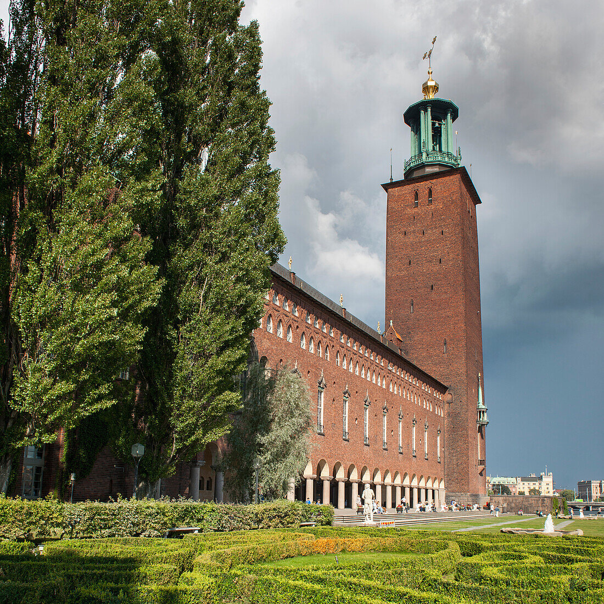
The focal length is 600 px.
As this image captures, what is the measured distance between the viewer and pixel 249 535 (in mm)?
13562

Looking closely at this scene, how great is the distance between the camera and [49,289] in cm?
1167

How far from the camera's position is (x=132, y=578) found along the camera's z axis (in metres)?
7.47

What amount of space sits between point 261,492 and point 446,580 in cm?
1304

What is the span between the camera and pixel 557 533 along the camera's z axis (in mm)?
19984

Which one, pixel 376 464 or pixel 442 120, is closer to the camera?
pixel 376 464

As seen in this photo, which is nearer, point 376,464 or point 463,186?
point 376,464

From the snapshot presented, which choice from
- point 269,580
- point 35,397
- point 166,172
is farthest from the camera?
point 166,172

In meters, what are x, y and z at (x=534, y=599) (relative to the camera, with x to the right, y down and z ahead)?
(2.92, 3.74, 7.58)

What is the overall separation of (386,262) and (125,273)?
46246 mm

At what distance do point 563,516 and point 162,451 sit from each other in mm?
50671

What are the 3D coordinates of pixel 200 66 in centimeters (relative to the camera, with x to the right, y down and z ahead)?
(-280, -648, 1659)

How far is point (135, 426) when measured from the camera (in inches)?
591

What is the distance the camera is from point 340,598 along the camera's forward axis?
672 centimetres

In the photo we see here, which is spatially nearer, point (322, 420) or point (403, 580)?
point (403, 580)

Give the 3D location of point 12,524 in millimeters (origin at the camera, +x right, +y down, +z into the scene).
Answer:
(-4957, 3809, 10359)

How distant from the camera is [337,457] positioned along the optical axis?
33125 millimetres

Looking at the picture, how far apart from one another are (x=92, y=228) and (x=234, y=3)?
929cm

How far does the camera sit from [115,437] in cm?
1470

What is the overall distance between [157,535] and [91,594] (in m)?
7.32

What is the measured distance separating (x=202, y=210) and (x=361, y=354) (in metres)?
24.0

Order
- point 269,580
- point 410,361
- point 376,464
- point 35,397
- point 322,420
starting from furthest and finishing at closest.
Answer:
point 410,361, point 376,464, point 322,420, point 35,397, point 269,580

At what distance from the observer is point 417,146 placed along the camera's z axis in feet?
192
